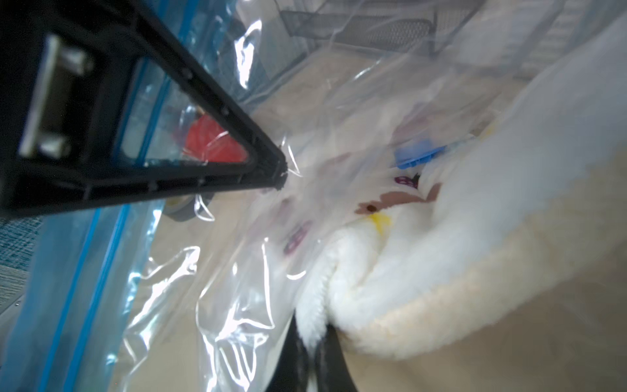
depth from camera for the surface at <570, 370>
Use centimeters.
16.4 cm.
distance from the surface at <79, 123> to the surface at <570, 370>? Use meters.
0.315 m.
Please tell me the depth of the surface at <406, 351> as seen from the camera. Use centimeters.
7.3 cm.
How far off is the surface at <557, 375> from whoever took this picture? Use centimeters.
16.5 cm.
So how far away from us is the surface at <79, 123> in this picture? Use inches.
2.6 in.
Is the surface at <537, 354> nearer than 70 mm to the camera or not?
No.
